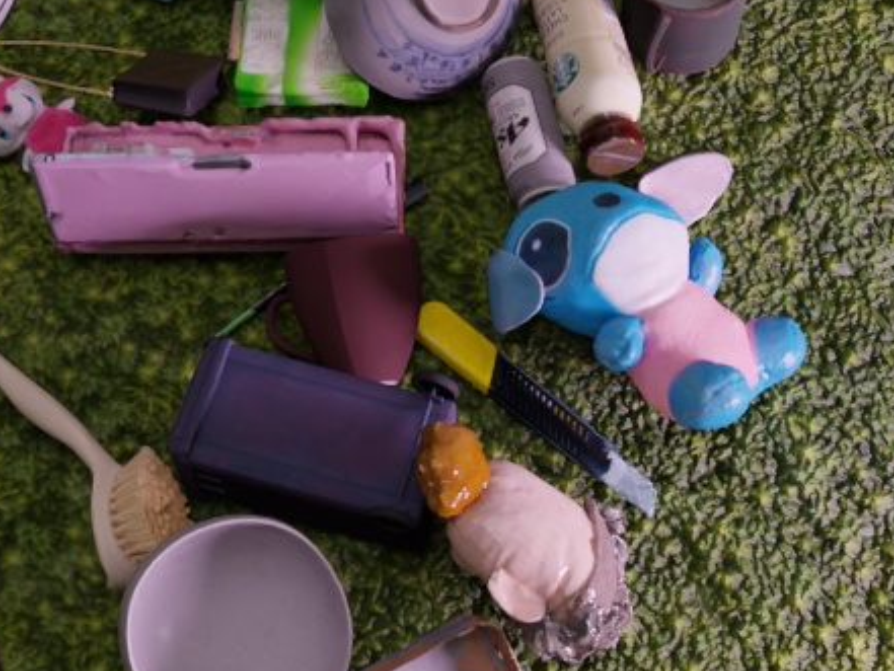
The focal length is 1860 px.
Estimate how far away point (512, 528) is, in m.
1.03
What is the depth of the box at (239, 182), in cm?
119.1
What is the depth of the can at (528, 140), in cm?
124.0
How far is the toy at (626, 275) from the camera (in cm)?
115.6
